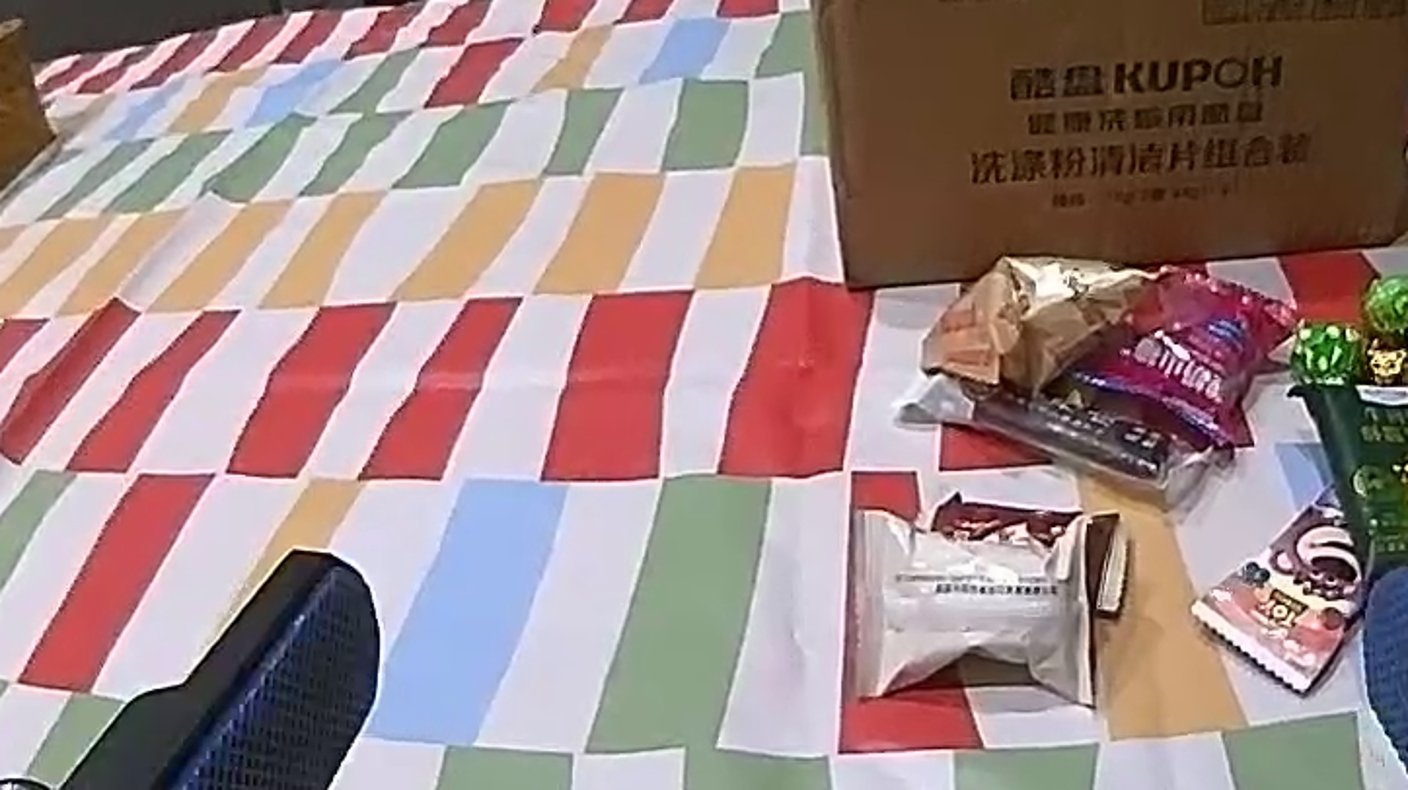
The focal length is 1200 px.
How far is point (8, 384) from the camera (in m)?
0.45
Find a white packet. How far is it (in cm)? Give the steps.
Pixel: (984, 608)
Endpoints: (853, 603), (1087, 613)
Span in pixels = √((1087 - 853)² + (613 - 603)²) = 234 px
Real span ≈ 6.2 cm
Depth = focal length · real span / span in pixels = 1200 · 6.2 / 234 = 31.8 cm
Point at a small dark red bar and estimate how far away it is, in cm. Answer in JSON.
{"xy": [1017, 520], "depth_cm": 33.5}
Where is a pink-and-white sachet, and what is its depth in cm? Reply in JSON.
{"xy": [1299, 584], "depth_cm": 30.7}
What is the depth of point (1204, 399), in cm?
37.3
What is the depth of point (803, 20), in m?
0.76
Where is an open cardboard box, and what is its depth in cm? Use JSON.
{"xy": [1120, 49], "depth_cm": 42.2}
